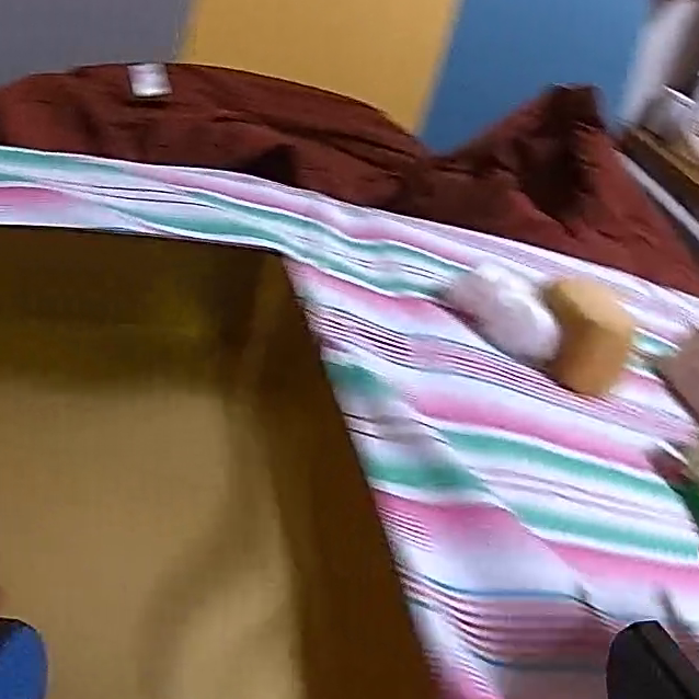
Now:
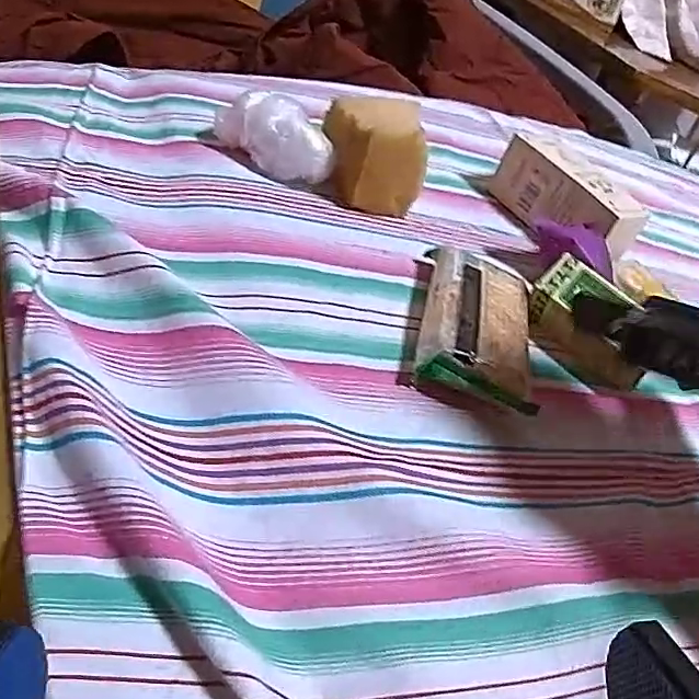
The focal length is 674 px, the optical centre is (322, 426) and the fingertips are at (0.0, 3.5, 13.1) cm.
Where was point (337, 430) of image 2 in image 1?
[589, 607]
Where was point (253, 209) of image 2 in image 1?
[492, 382]
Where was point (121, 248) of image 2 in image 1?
[400, 414]
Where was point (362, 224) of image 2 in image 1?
[580, 406]
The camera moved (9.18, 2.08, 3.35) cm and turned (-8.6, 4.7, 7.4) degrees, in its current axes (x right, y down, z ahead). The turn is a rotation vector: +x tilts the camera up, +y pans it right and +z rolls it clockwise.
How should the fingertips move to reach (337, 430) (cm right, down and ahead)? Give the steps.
Match in image 1: (589, 607)
Lens distortion: too large to triangulate
Depth ≈ 24.4 cm
Right of the camera = (x - centre x) × depth / focal length = (337 - 322) × 24.4 / 674 = 0.5 cm
Down from the camera = (y - centre y) × depth / focal length = (430 - 426) × 24.4 / 674 = 0.1 cm
Offset = (right, down, depth) - fingertips = (0.5, 0.1, 24.4) - (0.0, 3.5, 13.1) = (0.5, -3.4, 11.3) cm
Would closing now pinch that exact spot? no
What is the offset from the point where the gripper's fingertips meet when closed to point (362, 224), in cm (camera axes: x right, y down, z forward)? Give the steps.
Match in image 1: (580, 406)
Lens distortion: too large to triangulate
Depth ≈ 35.5 cm
Right of the camera ≈ 2.2 cm
Down from the camera ≈ -11.1 cm
Offset = (right, down, depth) - fingertips = (2.2, -11.1, 35.5) - (0.0, 3.5, 13.1) = (2.2, -14.6, 22.4) cm
Would closing now pinch that exact spot? no
